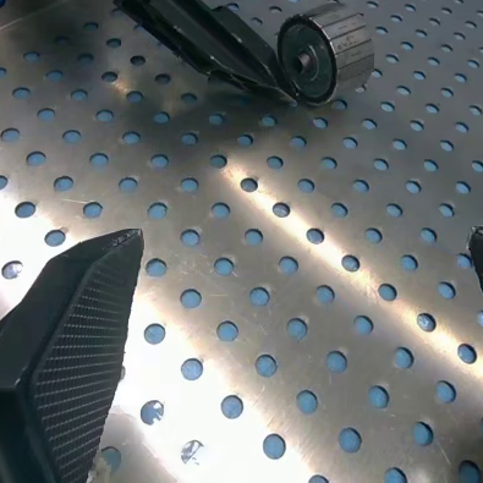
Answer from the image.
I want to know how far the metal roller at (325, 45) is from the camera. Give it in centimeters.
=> 21.3
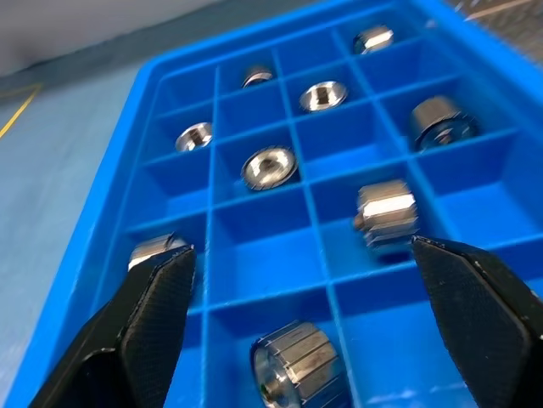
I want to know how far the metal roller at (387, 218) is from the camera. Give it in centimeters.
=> 15.1
